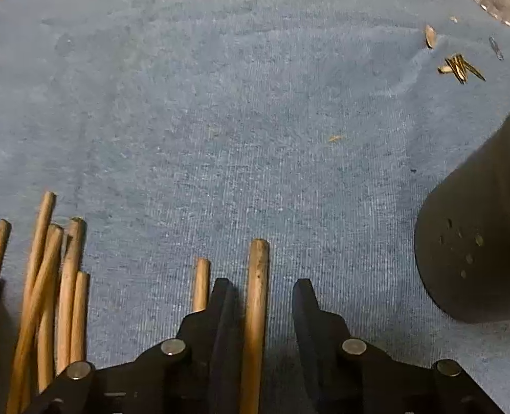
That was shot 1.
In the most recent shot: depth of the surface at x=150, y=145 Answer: The surface at x=150, y=145 lies at roughly 0.154 metres from the camera.
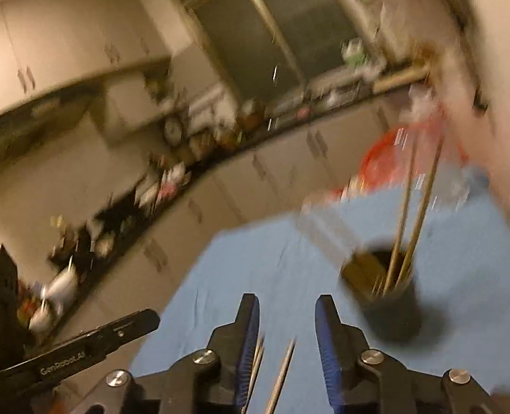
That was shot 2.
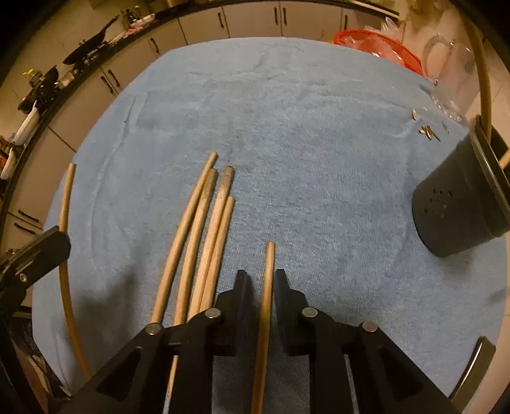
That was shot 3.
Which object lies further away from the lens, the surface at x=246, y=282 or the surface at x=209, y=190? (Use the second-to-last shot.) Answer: Of the surface at x=246, y=282 and the surface at x=209, y=190, the more distant from the viewpoint is the surface at x=209, y=190.
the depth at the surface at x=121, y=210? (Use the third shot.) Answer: Looking through the camera, the surface at x=121, y=210 is about 0.149 metres away.
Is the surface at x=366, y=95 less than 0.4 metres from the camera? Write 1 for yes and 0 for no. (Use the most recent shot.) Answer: 1
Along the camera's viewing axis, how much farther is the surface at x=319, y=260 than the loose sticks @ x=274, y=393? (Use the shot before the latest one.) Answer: Measured from the camera, the surface at x=319, y=260 sits behind the loose sticks @ x=274, y=393 by 0.203 metres.
